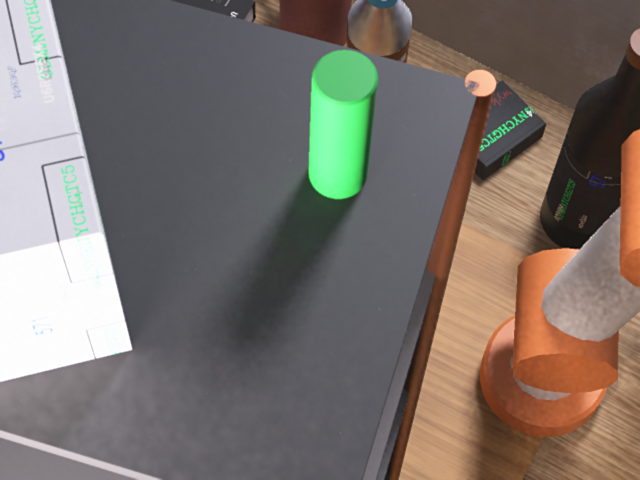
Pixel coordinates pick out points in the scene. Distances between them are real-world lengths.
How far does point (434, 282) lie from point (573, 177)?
0.540 m

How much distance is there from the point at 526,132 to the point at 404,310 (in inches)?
34.62

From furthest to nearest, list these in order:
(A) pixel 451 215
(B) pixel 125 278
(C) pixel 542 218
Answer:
(C) pixel 542 218 → (A) pixel 451 215 → (B) pixel 125 278

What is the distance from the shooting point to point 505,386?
1.278 metres

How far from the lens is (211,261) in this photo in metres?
0.562

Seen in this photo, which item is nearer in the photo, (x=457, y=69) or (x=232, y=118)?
(x=232, y=118)

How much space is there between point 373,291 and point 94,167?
0.409 feet

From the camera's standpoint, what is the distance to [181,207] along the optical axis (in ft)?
1.879

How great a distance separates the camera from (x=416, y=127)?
23.30 inches

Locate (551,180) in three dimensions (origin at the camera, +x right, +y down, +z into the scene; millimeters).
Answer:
(217, -56, 1339)

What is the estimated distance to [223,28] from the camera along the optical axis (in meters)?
0.611

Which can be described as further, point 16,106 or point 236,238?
point 236,238

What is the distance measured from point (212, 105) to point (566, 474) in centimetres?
78.4

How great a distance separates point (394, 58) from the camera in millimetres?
1368

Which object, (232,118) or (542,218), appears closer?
(232,118)

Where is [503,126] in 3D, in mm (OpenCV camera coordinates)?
(181, -112, 1410)

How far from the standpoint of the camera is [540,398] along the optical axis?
1271 millimetres

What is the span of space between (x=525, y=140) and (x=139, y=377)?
0.921m

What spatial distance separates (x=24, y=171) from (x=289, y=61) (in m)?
0.170

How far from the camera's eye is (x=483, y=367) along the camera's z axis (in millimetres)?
1291

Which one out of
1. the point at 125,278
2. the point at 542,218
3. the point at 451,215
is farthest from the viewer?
the point at 542,218

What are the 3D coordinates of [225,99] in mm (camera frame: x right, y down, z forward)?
(-39, -59, 596)

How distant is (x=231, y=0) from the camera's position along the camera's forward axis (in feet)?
4.810
